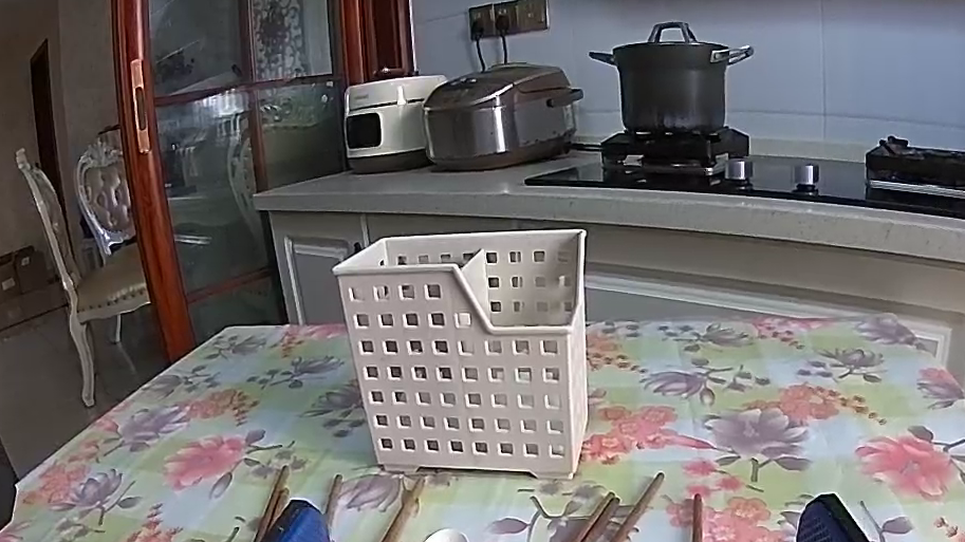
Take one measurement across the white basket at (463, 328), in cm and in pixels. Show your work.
Real size ≈ 16.2 cm
Edge pixels: (459, 234), (463, 468)
Size in the image = √((463 - 459)² + (468 - 234)²) = 234 px
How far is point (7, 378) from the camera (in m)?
2.648
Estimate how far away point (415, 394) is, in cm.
41.5
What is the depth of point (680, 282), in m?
0.908
